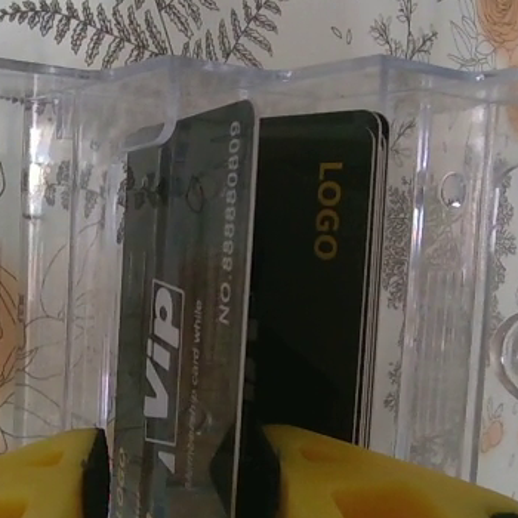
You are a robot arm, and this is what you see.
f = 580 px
If the two objects switched spots, which would shift right in the camera's view, the black credit card near <332, 277> or the grey credit card near <185, 308>?
Answer:
the grey credit card
If this picture were rotated 180 degrees, would the grey credit card near <185, 308> end up to the right or left of the black credit card near <332, 277>?
Answer:
right
